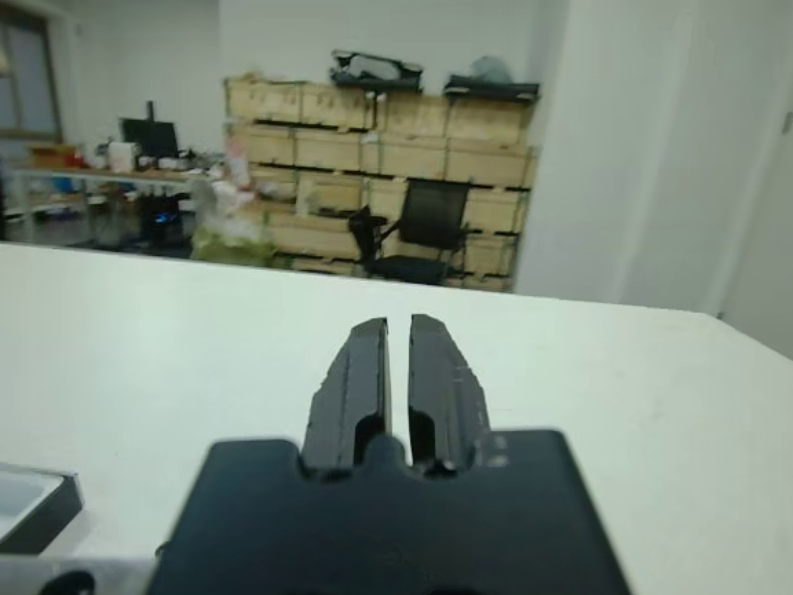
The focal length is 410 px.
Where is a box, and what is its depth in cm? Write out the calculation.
Pixel: (482, 163)
Endpoints: (447, 158), (525, 168)
Span in pixels = √((525 − 447)² + (168 − 158)²) = 79 px
Actual span ≈ 44.4 cm
Depth = focal length × actual span / span in pixels = 410 × 44.4 / 79 = 230.4 cm
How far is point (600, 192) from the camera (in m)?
2.144
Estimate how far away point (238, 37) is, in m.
2.627
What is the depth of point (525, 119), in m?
2.412
